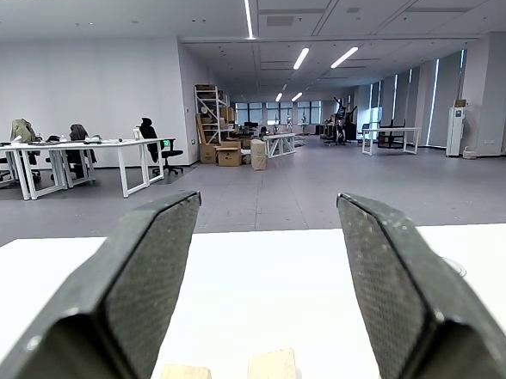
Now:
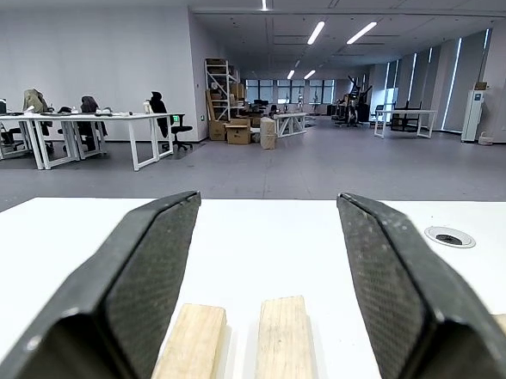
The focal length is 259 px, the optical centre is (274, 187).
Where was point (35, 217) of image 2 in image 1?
[16, 262]
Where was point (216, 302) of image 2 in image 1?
[202, 358]
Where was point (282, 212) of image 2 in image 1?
[272, 246]
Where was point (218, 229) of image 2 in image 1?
[205, 268]
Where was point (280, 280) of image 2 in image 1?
[270, 327]
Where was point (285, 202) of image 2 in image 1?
[274, 234]
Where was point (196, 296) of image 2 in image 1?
[181, 350]
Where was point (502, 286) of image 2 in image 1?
hidden
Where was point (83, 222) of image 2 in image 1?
[65, 266]
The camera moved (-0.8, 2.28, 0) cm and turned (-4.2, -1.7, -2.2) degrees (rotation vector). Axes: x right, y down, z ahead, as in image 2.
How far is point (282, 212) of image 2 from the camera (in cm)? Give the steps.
Same point in image 1: (272, 246)
Lens distortion: small
Corrected for the turn = (272, 246) rotated by (4.2, 1.7, 2.2) degrees = (278, 226)
Disparity in y = 226 - 212 = 14 px
Pixels from centre = 226 - 187 = 39 px
Depth = (focal length * move down - pixels from centre * move ahead) / disparity = (259 * 2.28 - 39 * 0) / 14 = (590.52 - 0) / 14 = 590.52 / 14 = 42.2 cm
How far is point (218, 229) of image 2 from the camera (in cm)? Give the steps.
Same point in image 1: (205, 268)
Lens distortion: small
Corrected for the turn = (205, 268) rotated by (4.2, 1.7, 2.2) degrees = (212, 245)
Disparity in y = 245 - 229 = 16 px
Pixels from centre = 245 - 187 = 58 px
Depth = (focal length * move down - pixels from centre * move ahead) / disparity = (259 * 2.28 - 58 * 0) / 16 = (590.52 - 0) / 16 = 590.52 / 16 = 36.9 cm
